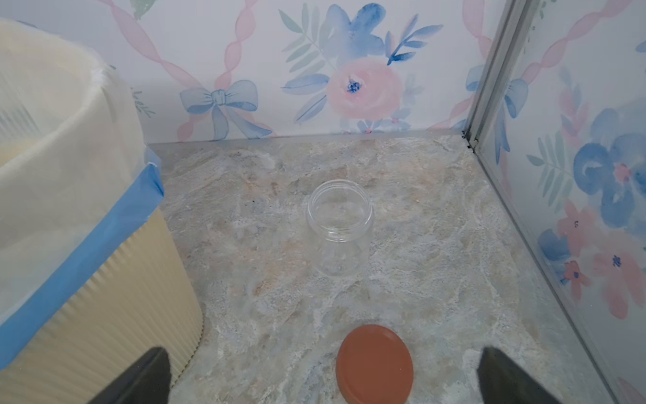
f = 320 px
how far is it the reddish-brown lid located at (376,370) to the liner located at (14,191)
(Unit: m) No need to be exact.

0.33

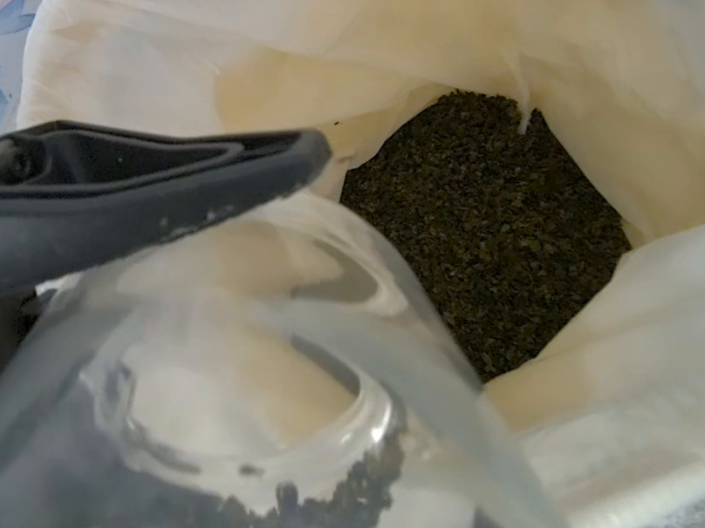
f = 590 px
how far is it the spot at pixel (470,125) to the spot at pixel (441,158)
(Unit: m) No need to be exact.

0.03

